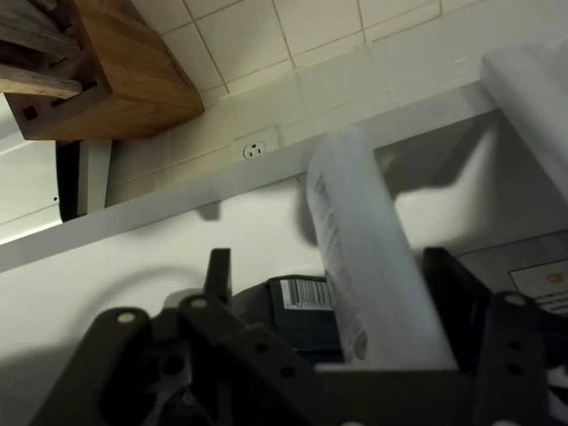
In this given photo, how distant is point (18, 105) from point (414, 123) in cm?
42.0

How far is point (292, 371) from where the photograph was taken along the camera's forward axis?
3.45 inches

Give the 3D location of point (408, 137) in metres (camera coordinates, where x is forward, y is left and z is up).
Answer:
(0.178, -0.049, 0.030)

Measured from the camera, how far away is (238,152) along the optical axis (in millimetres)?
633

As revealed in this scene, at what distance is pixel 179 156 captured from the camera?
66.6 cm

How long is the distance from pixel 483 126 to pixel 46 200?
0.51 metres

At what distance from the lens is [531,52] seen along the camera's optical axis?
0.16 meters

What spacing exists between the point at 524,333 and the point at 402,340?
0.03 meters

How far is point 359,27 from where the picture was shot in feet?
2.20

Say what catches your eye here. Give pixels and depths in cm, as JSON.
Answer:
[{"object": "glue", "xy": [370, 284], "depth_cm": 12.7}, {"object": "white cupboard", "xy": [41, 278], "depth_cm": 21.3}]

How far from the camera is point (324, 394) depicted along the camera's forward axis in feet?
0.26

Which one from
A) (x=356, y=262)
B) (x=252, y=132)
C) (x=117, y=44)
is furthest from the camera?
(x=252, y=132)

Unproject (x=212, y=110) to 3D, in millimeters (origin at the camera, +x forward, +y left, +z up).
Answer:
(703, 116, 165)

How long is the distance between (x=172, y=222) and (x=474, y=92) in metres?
0.14

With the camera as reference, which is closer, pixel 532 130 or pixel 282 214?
pixel 532 130

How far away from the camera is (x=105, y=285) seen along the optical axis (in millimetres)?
227

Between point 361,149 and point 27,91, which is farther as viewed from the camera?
point 27,91

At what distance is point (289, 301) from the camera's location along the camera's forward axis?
23.6 centimetres
